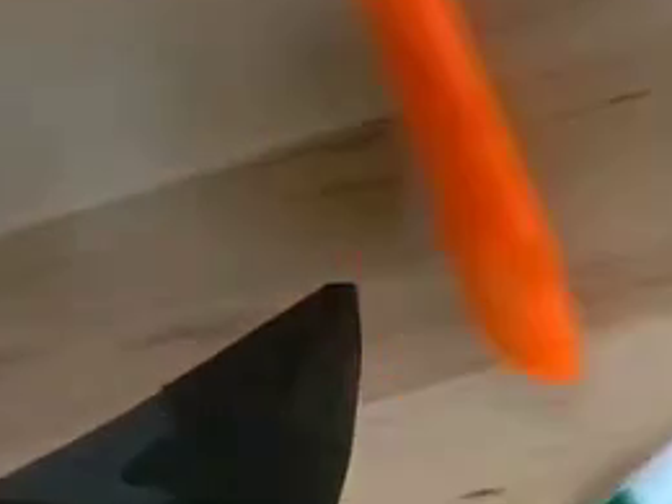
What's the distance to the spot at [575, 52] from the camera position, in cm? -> 11.8 cm
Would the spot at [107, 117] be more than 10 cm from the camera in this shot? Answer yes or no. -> Yes
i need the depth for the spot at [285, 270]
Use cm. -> 13.8 cm
